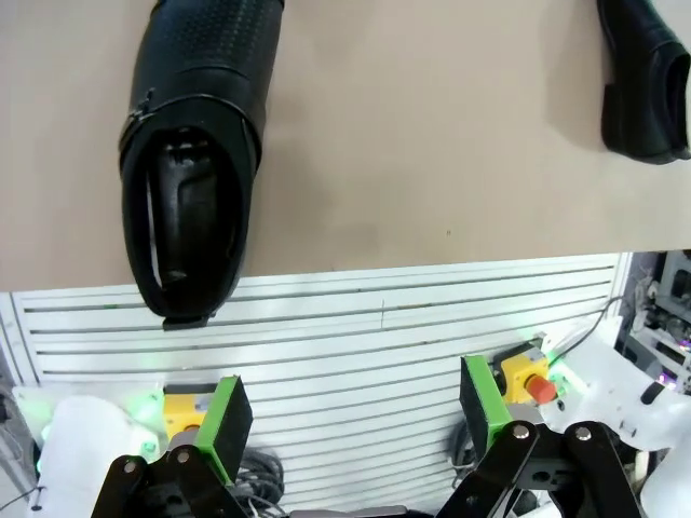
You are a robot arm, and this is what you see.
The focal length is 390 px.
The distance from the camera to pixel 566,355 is 61.7cm.
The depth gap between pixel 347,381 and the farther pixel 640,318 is 139.6cm.
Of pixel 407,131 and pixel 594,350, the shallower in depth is pixel 407,131.
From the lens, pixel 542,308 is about 59.1cm away.
